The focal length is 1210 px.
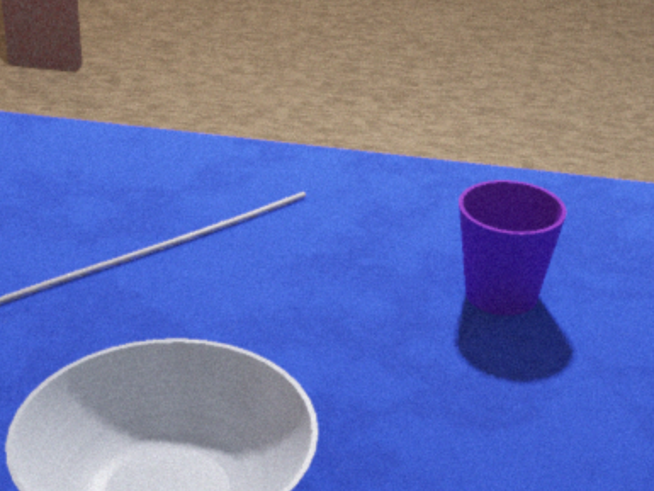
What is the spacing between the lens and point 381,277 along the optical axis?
0.96m

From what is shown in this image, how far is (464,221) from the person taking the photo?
891mm

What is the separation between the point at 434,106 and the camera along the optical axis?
2939mm

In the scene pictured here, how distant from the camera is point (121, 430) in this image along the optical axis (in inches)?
30.65

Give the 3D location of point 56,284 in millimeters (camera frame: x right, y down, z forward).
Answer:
(-206, 30, 934)

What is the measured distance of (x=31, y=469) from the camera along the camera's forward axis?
28.17 inches

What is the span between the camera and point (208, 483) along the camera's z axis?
75.0 centimetres

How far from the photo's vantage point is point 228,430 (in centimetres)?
78.0

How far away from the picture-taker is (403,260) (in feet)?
3.21

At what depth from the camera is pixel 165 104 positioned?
9.506ft
